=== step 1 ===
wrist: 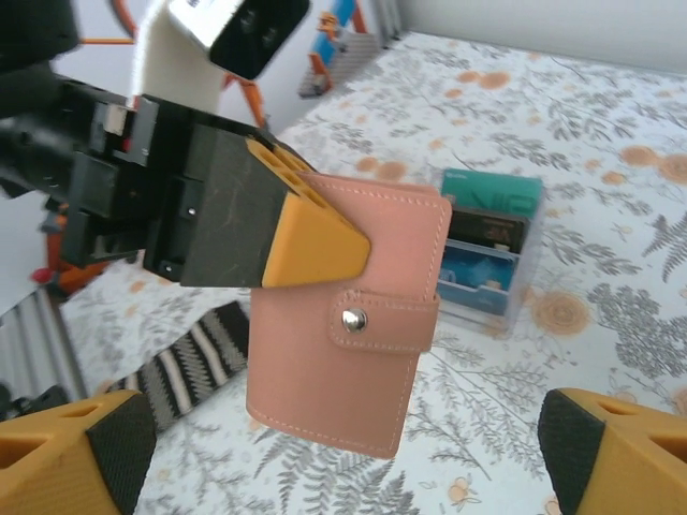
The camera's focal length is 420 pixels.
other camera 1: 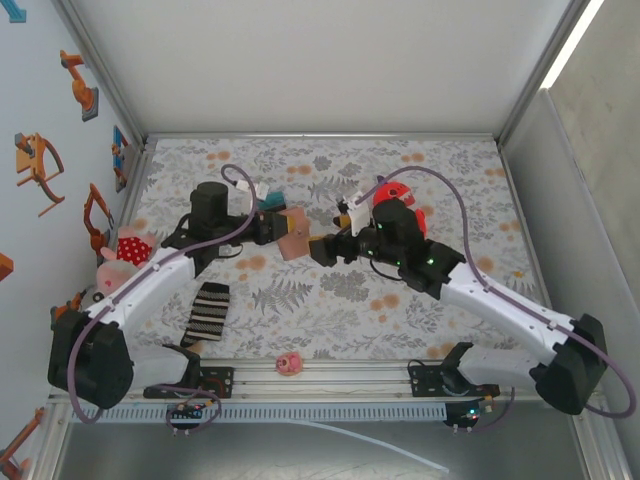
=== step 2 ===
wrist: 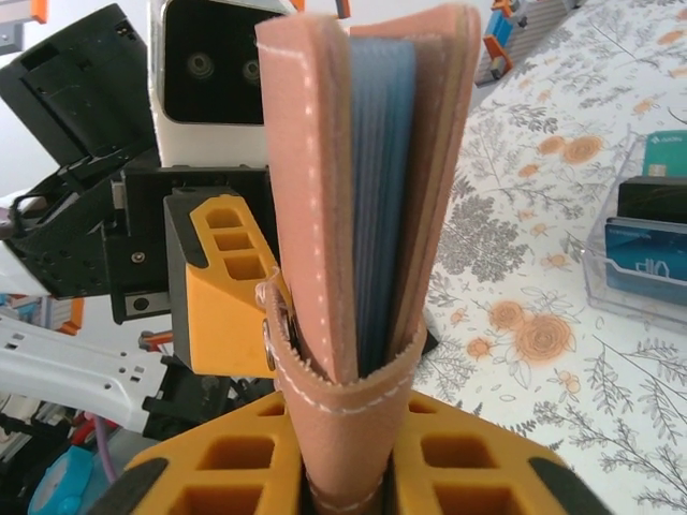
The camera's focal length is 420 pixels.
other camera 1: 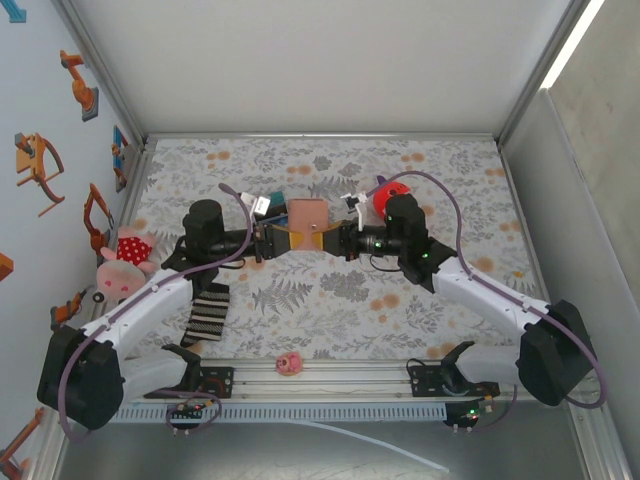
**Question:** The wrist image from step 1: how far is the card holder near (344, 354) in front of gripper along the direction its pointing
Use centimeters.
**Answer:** 6.6 centimetres

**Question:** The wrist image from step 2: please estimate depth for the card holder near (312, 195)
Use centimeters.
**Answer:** 4.8 centimetres

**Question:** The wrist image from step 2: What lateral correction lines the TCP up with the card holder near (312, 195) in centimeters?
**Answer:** 0.4 centimetres left

